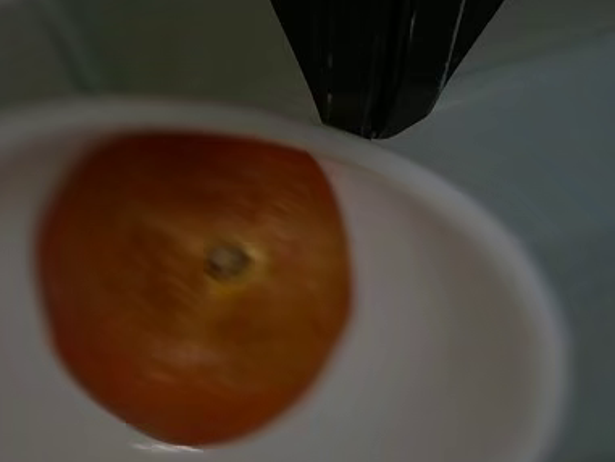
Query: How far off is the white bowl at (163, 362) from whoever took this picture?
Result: Approx. 12.4 centimeters
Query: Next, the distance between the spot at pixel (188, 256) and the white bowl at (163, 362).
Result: Approx. 2.2 centimeters
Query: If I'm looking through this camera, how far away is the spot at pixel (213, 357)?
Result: Approx. 12.5 centimeters
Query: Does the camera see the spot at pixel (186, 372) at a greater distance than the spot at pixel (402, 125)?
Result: Yes
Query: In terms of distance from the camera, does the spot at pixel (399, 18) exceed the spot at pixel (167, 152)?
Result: No
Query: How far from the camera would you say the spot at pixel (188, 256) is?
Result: Approx. 11.9 centimeters
